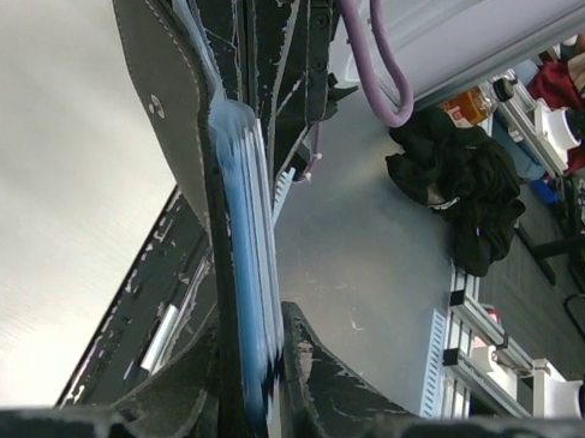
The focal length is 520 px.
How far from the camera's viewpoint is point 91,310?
445mm

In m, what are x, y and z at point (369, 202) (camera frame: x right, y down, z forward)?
(0.116, -0.025, 0.806)

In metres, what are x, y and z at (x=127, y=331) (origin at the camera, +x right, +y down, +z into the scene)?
(-0.150, 0.103, 0.461)

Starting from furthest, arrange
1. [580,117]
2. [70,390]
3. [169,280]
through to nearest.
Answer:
[580,117]
[169,280]
[70,390]

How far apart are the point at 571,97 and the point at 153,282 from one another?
145.2 cm

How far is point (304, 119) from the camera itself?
0.219 m

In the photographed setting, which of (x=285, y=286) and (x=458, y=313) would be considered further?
(x=458, y=313)

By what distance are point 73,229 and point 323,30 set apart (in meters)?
0.334

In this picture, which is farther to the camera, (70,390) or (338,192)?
(338,192)

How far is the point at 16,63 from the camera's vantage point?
0.467m

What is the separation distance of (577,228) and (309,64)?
4749 millimetres

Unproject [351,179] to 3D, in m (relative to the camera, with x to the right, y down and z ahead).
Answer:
(0.087, -0.058, 0.789)

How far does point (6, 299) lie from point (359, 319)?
446 mm

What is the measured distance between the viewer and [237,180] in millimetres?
111

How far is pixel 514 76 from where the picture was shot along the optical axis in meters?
1.478

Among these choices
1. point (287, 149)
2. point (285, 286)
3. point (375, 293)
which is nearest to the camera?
point (287, 149)

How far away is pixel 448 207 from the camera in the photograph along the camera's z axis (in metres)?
0.929

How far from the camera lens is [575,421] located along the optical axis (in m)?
0.035

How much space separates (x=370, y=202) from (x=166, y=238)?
37.8 cm

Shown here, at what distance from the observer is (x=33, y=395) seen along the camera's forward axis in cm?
39.0

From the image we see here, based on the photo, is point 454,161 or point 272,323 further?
point 454,161

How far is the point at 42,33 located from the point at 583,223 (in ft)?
15.494

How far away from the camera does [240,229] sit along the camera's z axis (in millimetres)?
108
